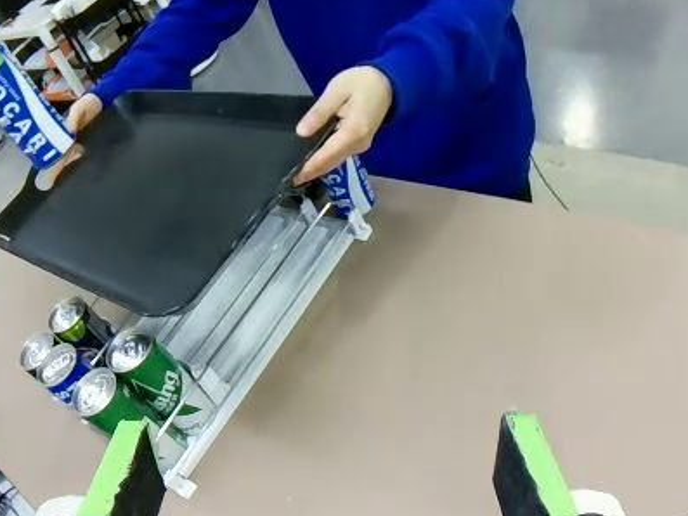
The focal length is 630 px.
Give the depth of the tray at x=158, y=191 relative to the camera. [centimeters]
64.5
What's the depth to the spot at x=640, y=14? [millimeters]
2431
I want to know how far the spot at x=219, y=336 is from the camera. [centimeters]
73.2
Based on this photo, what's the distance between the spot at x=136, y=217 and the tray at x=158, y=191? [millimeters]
39
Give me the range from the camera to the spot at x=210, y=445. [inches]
25.2
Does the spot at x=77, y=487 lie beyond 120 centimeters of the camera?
No
